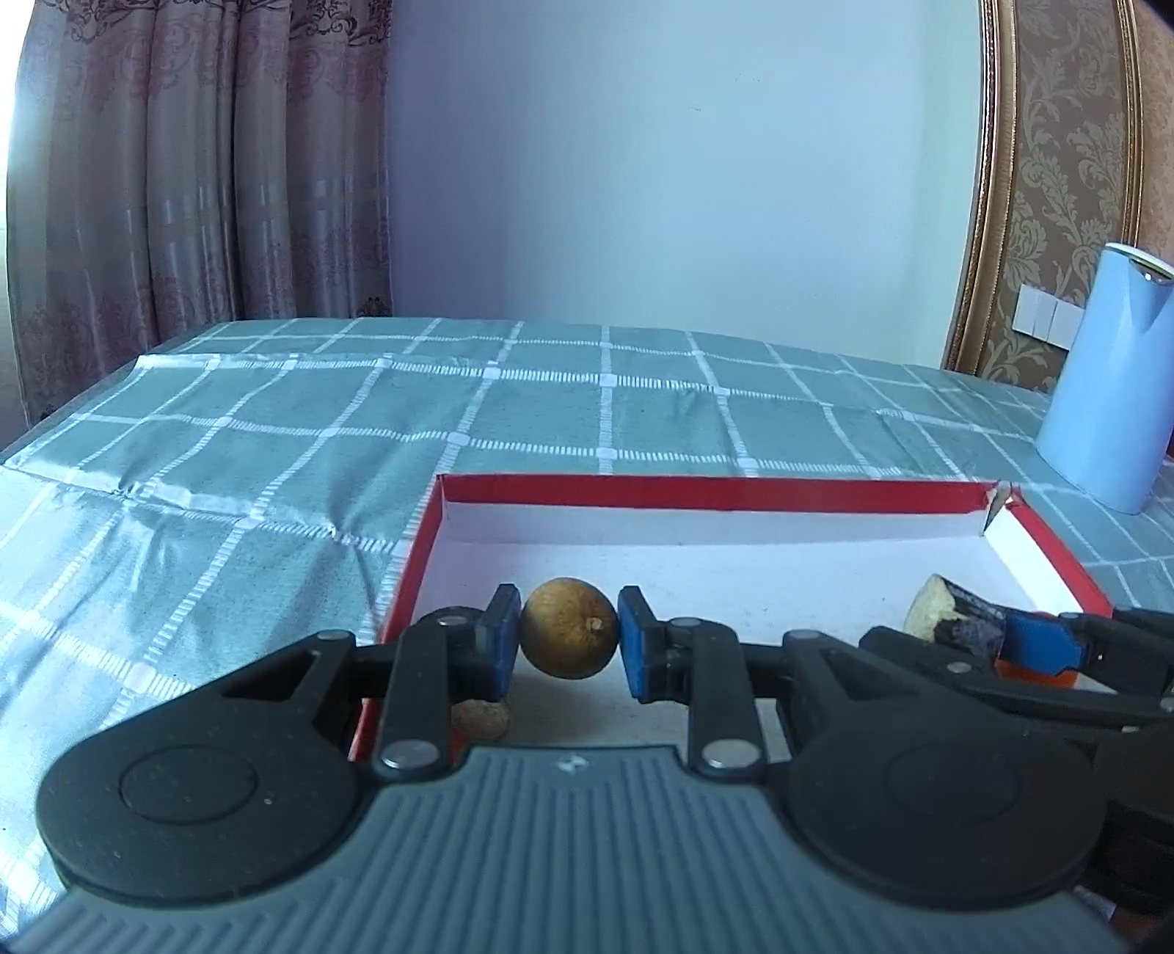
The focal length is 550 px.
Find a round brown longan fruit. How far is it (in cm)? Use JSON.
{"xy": [569, 630], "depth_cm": 13.1}
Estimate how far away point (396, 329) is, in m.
0.534
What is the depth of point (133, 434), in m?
0.312
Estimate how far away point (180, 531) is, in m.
0.229
